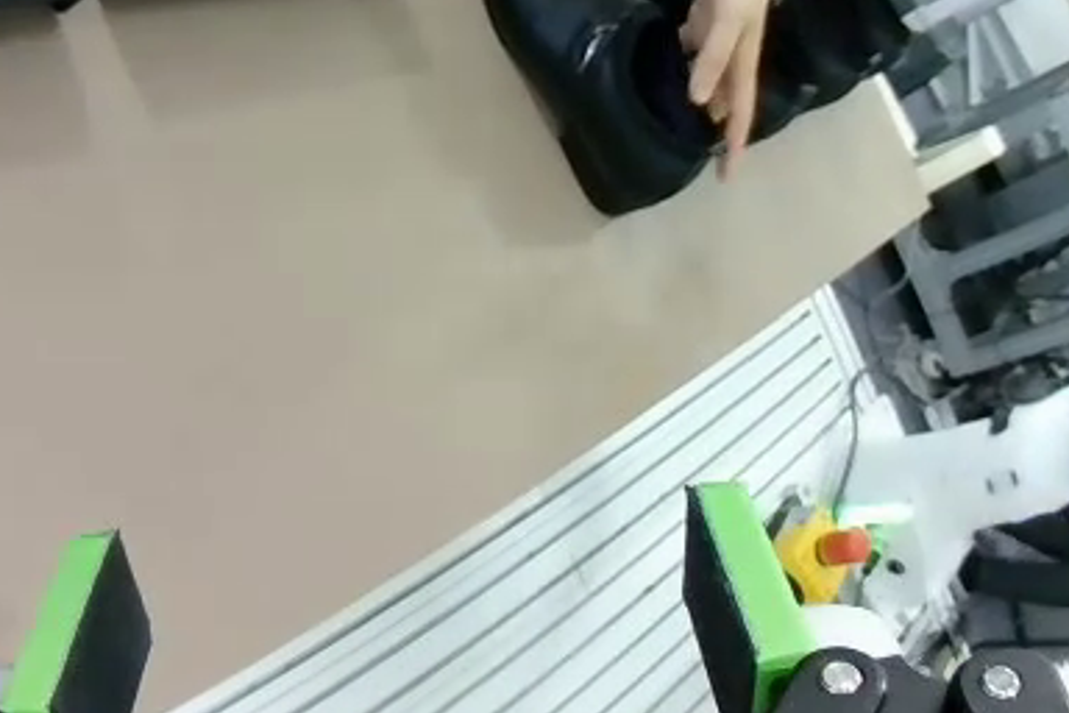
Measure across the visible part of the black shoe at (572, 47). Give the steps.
True span ~ 10.4 cm
Endpoints: (525, 74), (649, 5)
Span in the image = sqrt((649 - 525)**2 + (74 - 5)**2) = 142 px
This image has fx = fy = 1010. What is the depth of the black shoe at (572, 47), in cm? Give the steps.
Distance = focal length * true span / span in the image = 1010 * 10.4 / 142 = 74.0 cm
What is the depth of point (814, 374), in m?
1.052
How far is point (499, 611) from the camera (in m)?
0.740
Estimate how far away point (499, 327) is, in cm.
64.7
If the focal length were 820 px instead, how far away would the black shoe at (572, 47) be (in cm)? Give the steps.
Distance = focal length * true span / span in the image = 820 * 10.4 / 142 = 60.1 cm
